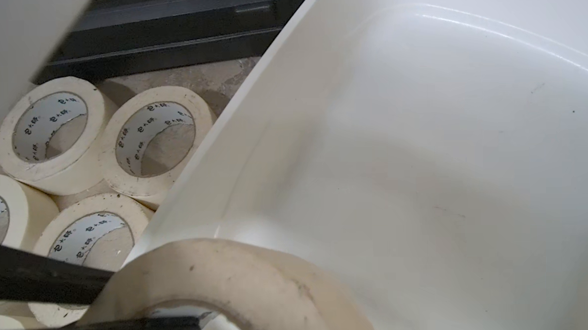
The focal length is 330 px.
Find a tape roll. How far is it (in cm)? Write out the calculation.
Location: (65, 99)
Endpoints: (42, 190), (66, 77)
Size in the image = sqrt((66 - 42)**2 + (190 - 77)**2) = 116 px
Actual size ~ 11.9 cm
Depth = focal length * actual size / size in the image = 330 * 11.9 / 116 = 33.9 cm
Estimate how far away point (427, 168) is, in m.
0.32
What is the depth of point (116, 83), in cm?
40.0
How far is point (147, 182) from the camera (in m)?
0.31
